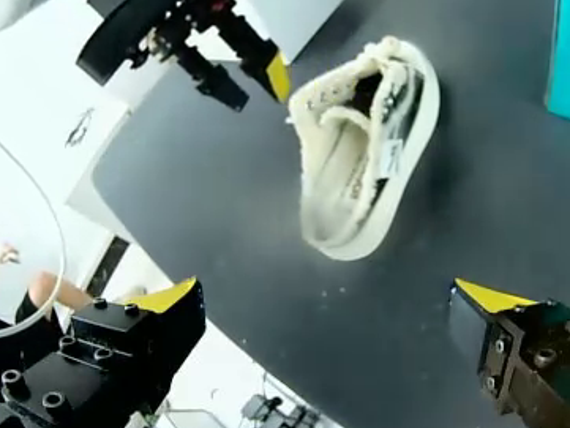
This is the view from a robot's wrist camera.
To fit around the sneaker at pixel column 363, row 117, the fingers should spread 13 cm.
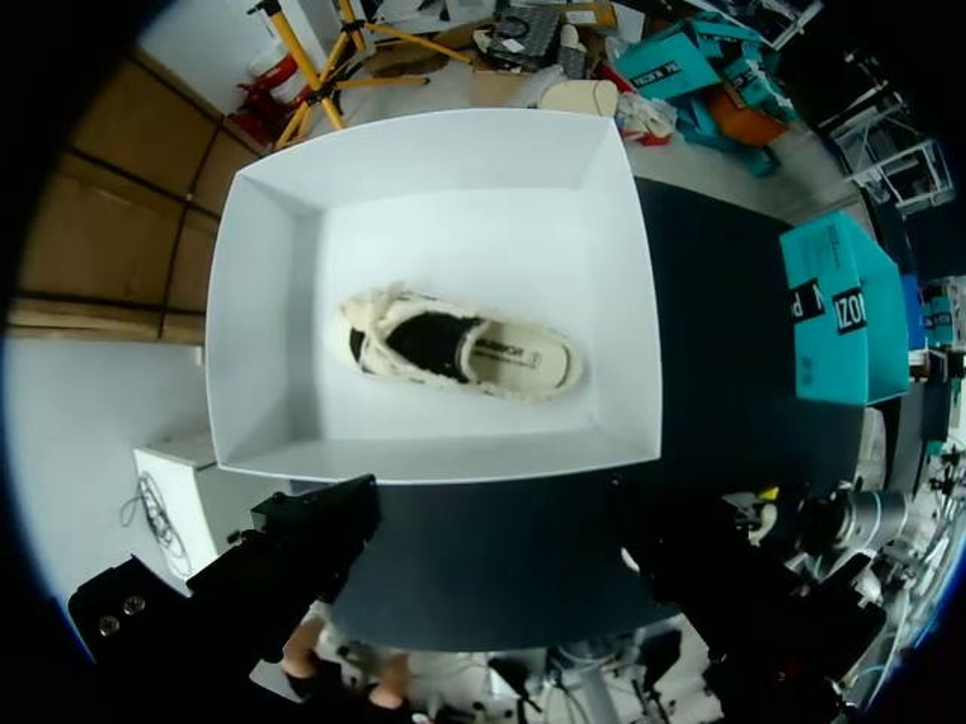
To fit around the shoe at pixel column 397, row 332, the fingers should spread 8 cm.
